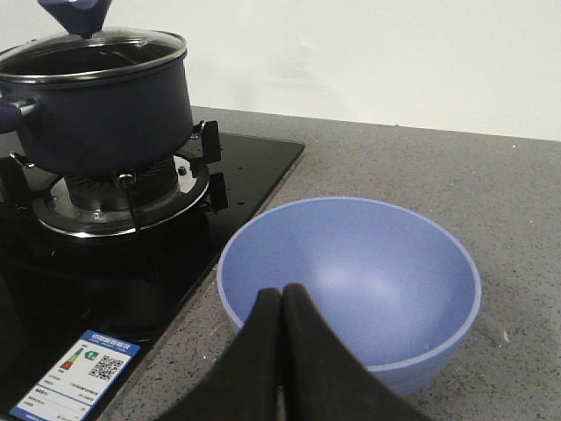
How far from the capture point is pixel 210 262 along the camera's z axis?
368 millimetres

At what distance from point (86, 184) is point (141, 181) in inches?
1.96

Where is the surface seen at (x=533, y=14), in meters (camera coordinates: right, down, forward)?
(0.290, -0.217, 0.502)

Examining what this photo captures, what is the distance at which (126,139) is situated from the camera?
366mm

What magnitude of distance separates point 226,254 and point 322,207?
0.338 ft

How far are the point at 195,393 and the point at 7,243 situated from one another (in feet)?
1.33

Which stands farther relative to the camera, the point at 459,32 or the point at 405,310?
the point at 459,32

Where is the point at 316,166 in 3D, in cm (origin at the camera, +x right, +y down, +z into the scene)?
(4.0, -4.3, 52.1)

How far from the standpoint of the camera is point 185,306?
33.0 centimetres

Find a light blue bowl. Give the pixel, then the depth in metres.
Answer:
(351, 281), 0.331 metres

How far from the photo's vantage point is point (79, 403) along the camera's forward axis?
25.9 cm

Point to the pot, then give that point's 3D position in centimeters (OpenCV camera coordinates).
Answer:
(96, 114), at (-15.0, -7.0, 34.7)

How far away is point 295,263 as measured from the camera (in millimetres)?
328

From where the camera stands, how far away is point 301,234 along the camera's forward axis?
0.33 metres

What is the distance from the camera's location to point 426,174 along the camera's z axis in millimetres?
493

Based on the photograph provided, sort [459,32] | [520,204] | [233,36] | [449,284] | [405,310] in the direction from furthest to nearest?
[233,36]
[459,32]
[520,204]
[405,310]
[449,284]

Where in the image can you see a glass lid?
(92, 53)

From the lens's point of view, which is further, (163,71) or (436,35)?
(436,35)

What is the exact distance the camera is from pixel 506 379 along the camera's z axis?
0.27 meters

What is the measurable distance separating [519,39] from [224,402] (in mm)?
583
